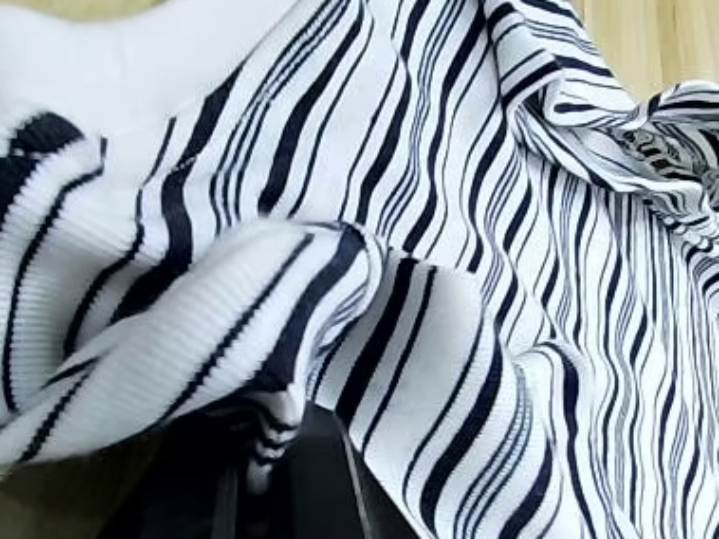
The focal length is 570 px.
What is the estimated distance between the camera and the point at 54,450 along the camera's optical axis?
0.210ft

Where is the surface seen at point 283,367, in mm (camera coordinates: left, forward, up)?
(8, 64, -11)

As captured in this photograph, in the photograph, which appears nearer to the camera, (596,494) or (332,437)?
(332,437)

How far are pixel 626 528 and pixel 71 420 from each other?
0.524 ft

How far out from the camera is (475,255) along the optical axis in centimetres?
16.2

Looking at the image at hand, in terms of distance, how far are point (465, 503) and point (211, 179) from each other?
0.077 meters

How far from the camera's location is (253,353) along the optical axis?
0.062 m

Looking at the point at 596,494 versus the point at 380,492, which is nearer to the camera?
the point at 380,492

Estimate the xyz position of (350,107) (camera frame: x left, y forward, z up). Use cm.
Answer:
(0.3, 14.2, 3.6)

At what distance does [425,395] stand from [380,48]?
0.310ft

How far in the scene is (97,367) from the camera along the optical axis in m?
0.062

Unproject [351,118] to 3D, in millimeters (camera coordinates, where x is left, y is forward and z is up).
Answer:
(2, 141, 34)

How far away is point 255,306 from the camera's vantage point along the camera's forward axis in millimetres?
63

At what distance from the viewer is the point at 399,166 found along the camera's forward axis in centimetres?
15.1

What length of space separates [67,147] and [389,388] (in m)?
0.065

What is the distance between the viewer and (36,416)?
6.3cm

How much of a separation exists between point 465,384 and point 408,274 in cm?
2.3

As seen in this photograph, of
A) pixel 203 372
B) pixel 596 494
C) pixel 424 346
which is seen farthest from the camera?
pixel 596 494

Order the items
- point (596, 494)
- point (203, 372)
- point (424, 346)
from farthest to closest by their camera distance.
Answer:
point (596, 494) → point (424, 346) → point (203, 372)

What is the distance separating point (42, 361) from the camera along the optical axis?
6.7 centimetres

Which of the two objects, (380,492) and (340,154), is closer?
(380,492)

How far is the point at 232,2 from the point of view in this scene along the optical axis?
4.91 inches

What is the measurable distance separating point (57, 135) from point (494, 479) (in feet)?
0.311
